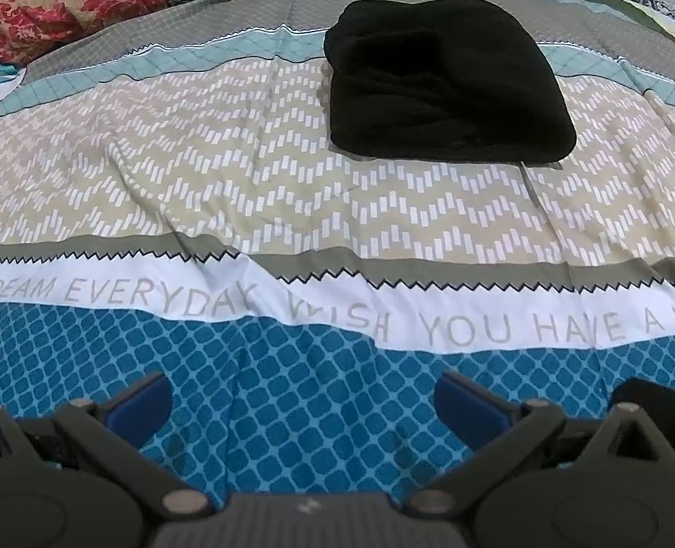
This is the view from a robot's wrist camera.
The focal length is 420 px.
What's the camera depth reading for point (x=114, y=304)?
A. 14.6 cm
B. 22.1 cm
B. 22.1 cm
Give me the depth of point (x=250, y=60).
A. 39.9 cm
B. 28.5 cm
A. 39.9 cm
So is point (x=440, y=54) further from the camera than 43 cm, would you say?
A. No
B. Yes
A. No
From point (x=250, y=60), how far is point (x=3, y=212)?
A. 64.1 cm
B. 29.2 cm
B. 29.2 cm
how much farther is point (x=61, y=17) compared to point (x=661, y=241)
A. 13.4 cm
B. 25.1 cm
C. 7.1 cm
B. 25.1 cm
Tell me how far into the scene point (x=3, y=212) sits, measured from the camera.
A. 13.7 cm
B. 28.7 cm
B. 28.7 cm
